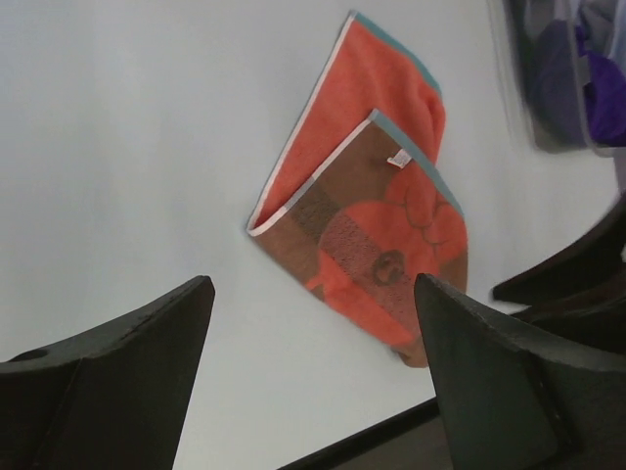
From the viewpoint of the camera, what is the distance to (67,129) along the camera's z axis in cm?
29.2

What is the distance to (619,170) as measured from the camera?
673 millimetres

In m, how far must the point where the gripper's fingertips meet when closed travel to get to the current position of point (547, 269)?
0.220

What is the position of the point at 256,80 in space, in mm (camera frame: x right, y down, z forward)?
(-56, -157, 366)

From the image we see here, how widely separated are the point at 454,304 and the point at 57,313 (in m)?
0.295

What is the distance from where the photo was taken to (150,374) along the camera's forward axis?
94 millimetres

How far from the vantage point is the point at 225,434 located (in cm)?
33.3

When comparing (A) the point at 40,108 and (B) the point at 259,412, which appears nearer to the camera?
(A) the point at 40,108

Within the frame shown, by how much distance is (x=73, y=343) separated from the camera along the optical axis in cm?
8.1

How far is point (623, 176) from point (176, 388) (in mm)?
846

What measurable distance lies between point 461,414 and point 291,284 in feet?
0.898

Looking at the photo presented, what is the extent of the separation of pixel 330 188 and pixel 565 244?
427 millimetres

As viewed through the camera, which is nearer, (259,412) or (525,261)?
(259,412)

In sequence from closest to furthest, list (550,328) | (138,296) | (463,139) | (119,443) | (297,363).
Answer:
(119,443)
(550,328)
(138,296)
(297,363)
(463,139)

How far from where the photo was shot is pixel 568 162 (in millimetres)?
597

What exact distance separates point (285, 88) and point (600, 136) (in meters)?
0.503

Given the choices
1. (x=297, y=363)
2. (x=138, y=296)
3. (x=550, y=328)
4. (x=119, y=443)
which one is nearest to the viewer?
(x=119, y=443)

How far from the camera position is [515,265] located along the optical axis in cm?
52.4

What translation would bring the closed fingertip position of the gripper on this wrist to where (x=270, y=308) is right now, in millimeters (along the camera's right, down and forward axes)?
(-40, 45, 208)

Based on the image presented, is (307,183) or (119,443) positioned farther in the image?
(307,183)

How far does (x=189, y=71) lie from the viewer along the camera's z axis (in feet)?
1.106

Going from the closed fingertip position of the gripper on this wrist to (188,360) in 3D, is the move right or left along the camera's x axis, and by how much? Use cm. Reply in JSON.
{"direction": "left", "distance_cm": 3.8}

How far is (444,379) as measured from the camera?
0.380 feet

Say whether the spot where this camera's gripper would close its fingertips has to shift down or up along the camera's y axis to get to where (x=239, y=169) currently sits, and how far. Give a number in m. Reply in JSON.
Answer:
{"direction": "up", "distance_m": 0.085}

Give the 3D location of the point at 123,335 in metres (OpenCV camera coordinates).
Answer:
(-0.044, 0.021, 0.086)

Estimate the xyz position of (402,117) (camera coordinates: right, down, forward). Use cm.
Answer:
(10.1, -14.3, 43.2)

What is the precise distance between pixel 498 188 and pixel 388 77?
21.9cm
